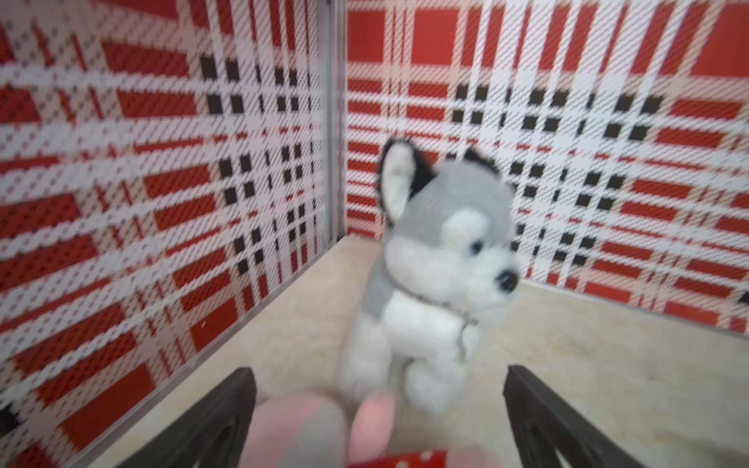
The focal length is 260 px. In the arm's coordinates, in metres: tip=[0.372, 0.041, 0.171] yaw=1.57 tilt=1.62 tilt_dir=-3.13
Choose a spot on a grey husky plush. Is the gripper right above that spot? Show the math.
Grey husky plush: at (438, 263)
Going straight down, the gripper lands: below the picture
Gap right in the picture ≈ 0.040 m
Gap up in the picture ≈ 0.087 m
Picture right, in the arm's axes = (cos(yaw), sin(yaw)) = (cos(1.57), sin(1.57)) = (0.001, 1.000)
Picture up, in the arm's axes = (-sin(yaw), cos(yaw)) = (-1.000, 0.001)
Move = gap right × picture right + gap up × picture up = 0.040 × (0.001, 1.000) + 0.087 × (-1.000, 0.001) = (-0.087, 0.040) m
Target = tip + move = (0.372, 0.041) + (-0.087, 0.040) = (0.285, 0.081) m
Distance to move = √((-0.087)² + 0.040²) = 0.096 m
Lined up (within 0.02 m)? 0.096 ≥ 0.02, so no
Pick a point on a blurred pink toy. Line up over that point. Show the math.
Blurred pink toy: at (299, 425)
Going straight down, the gripper lands: below the picture
Gap right in the picture ≈ -0.043 m
Gap up in the picture ≈ 0.037 m
Picture right, in the arm's axes = (cos(yaw), sin(yaw)) = (cos(1.57), sin(1.57)) = (0.001, 1.000)
Picture up, in the arm's axes = (-sin(yaw), cos(yaw)) = (-1.000, 0.001)
Move = gap right × picture right + gap up × picture up = -0.043 × (0.001, 1.000) + 0.037 × (-1.000, 0.001) = (-0.037, -0.043) m
Target = tip + move = (0.372, 0.041) + (-0.037, -0.043) = (0.335, -0.002) m
Distance to move = √((-0.037)² + (-0.043)²) = 0.057 m
Lined up before moving (within 0.02 m)? 0.057 ≥ 0.02, so no
